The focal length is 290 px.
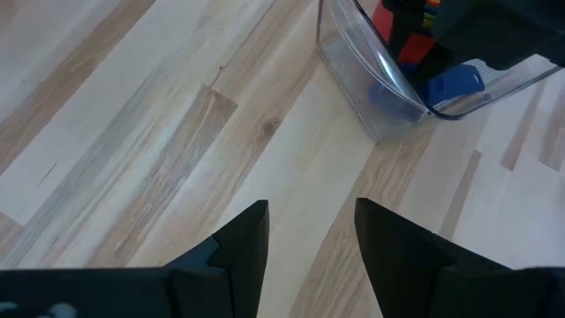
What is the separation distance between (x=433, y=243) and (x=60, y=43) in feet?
1.138

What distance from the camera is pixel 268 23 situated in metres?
0.295

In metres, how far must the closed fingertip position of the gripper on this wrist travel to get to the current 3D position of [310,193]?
0.152

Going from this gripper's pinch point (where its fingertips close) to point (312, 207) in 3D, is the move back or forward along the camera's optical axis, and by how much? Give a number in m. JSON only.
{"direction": "forward", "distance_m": 0.148}

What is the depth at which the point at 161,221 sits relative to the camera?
9.59 inches

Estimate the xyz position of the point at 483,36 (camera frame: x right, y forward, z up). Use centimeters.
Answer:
(9.6, 13.8, 6.1)

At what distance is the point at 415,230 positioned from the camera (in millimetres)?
77

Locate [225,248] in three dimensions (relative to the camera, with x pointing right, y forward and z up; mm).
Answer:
(-14, 67, -20)

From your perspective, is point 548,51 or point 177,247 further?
point 177,247

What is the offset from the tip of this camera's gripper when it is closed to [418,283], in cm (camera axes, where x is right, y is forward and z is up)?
(2.0, -4.5, -0.9)

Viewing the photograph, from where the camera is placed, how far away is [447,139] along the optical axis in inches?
11.20

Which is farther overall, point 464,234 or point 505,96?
point 505,96

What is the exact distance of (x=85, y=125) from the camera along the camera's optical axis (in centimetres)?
25.5

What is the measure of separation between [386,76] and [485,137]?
5.35 inches

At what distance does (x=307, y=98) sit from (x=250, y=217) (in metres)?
0.212

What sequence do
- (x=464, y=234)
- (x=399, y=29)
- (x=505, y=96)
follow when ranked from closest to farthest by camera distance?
(x=399, y=29) → (x=464, y=234) → (x=505, y=96)

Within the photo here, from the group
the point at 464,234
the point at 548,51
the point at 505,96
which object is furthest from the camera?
the point at 505,96

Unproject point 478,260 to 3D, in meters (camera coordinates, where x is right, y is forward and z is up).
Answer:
(0.042, 0.061, -0.021)

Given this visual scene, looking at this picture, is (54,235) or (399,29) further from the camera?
(54,235)

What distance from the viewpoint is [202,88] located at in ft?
0.895

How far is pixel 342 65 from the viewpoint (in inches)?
11.50

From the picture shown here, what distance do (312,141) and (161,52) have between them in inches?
6.72

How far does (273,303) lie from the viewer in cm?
23.7

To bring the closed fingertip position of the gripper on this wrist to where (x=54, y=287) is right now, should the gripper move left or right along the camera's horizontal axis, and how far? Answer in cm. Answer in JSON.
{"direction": "left", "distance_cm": 3.9}

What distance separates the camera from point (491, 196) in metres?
0.276

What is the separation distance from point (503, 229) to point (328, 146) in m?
0.185

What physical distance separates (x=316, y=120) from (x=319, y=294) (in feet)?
0.514
